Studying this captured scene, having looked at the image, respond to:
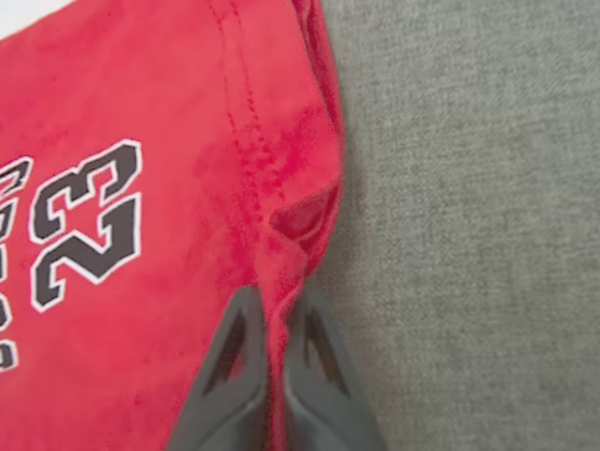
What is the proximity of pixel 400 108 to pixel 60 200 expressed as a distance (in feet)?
0.246

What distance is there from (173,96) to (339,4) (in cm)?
4.3

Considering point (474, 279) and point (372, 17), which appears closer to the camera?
point (474, 279)

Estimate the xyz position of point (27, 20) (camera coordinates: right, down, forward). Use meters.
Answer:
(-0.071, -0.054, 0.158)

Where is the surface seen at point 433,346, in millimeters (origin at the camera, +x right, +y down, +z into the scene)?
(23, 21, 106)

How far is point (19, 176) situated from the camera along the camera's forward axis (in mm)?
140

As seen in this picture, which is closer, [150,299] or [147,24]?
[150,299]

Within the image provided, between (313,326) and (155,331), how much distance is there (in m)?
0.035

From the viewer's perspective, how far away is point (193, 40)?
0.134 m

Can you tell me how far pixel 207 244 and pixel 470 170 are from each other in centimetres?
5.1

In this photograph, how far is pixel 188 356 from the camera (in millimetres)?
104

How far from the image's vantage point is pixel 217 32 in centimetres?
13.1

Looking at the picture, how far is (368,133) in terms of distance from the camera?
12.3cm

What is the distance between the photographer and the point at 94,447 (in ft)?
0.345

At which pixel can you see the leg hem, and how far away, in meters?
(249,41), 0.124 meters

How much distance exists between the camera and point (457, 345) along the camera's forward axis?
0.344 feet

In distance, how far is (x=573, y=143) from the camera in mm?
109
